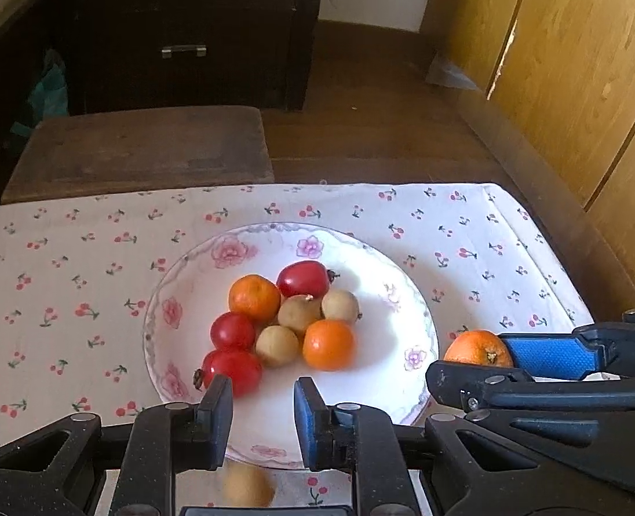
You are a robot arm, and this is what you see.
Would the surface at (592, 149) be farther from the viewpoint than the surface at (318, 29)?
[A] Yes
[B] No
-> B
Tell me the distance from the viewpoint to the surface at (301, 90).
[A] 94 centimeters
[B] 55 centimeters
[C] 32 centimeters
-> A
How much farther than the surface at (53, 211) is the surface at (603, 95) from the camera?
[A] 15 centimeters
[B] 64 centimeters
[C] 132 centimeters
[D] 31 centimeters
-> D
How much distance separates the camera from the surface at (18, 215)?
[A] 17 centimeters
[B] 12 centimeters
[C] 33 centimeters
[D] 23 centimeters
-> C
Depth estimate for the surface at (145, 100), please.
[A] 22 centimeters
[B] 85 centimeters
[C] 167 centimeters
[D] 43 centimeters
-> B
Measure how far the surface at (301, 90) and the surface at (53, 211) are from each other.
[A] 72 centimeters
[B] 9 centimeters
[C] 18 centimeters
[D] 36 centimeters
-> A
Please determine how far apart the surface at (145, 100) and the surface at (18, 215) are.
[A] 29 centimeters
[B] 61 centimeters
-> B
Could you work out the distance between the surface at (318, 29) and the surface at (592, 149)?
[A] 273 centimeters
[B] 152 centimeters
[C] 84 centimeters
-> C
